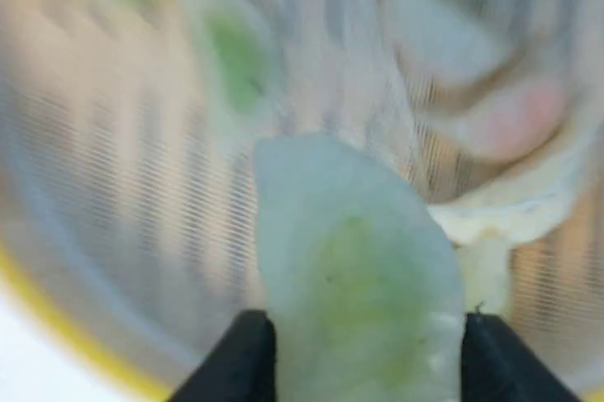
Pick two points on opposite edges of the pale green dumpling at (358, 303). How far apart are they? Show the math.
True size ≈ 3.1 cm
Edge pixels: (267, 305), (462, 301)
Size in pixels = √((462 − 267)² + (305 − 301)²) = 195 px
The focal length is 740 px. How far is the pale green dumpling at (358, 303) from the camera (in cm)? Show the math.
Depth = focal length × true size / size in pixels = 740 × 3.1 / 195 = 11.8 cm
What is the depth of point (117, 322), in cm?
22.6
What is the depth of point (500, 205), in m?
0.227
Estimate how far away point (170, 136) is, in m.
0.237
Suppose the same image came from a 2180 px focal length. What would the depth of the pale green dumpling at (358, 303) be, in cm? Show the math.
Depth = focal length × true size / size in pixels = 2180 × 3.1 / 195 = 34.7 cm
